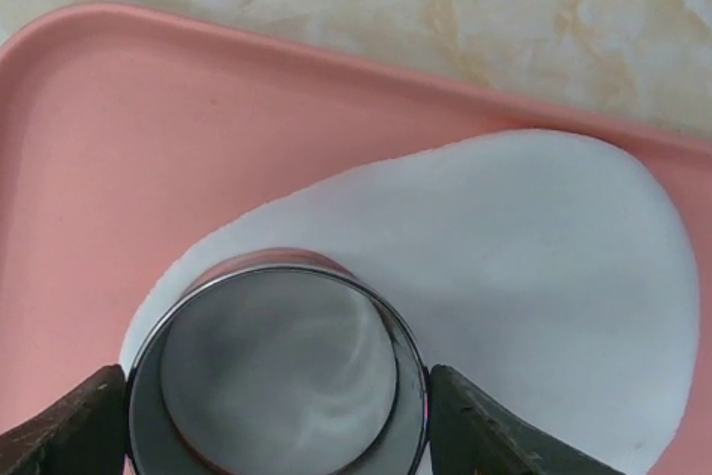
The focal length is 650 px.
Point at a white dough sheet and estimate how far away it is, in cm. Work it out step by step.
Location: (508, 230)
Endpoints: (232, 223), (699, 326)
Apparent size = √((699 − 232)² + (326 − 223)²) = 478 px
Real size ≈ 12.3 cm
Distance from the camera = focal length × real size ÷ apparent size = 650 × 12.3 ÷ 478 = 16.7 cm
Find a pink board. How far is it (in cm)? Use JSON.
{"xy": [156, 120], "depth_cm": 16.7}
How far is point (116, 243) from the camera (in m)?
0.17
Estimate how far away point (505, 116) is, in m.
0.17
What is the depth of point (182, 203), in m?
0.17
